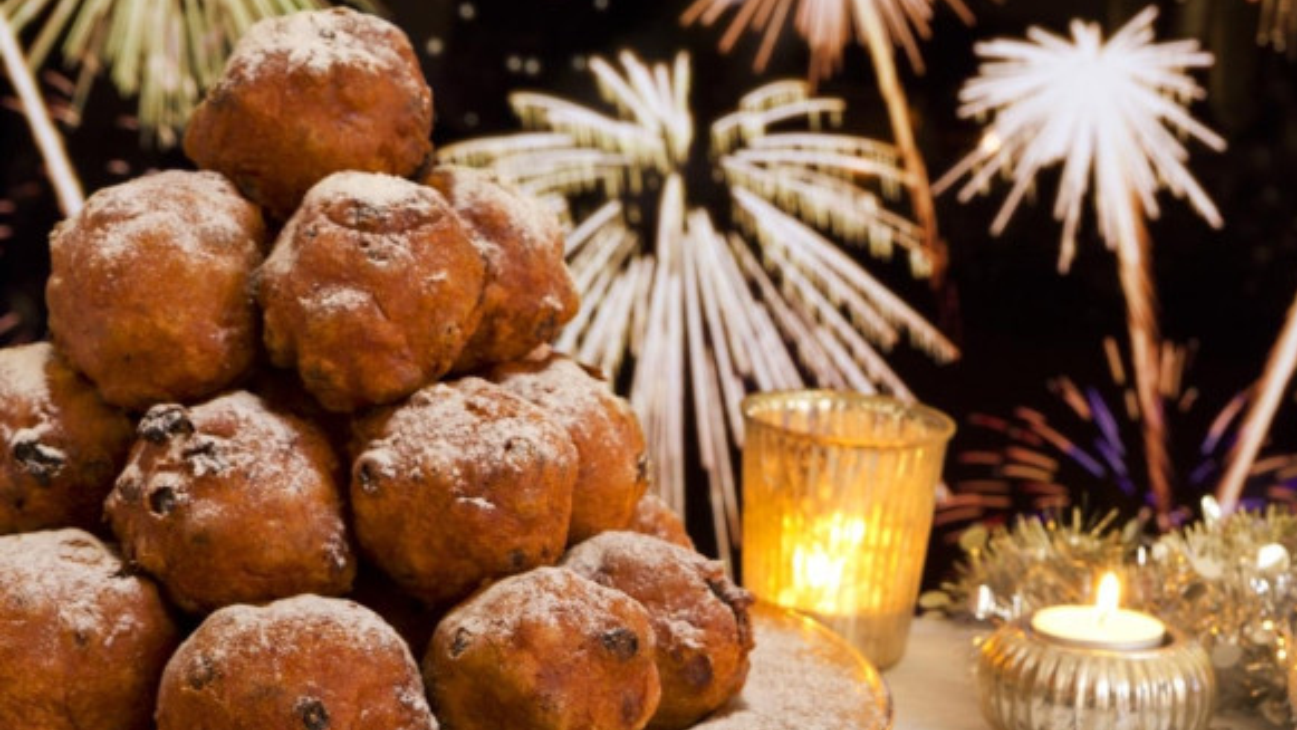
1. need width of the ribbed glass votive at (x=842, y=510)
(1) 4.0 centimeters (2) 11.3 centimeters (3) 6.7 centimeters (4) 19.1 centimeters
3
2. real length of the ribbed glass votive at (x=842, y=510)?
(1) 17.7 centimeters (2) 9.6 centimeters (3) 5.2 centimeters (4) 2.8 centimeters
2
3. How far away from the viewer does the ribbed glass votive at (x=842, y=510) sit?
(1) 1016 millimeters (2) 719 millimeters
1
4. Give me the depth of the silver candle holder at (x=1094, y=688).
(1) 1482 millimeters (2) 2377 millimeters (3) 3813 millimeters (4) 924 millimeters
4
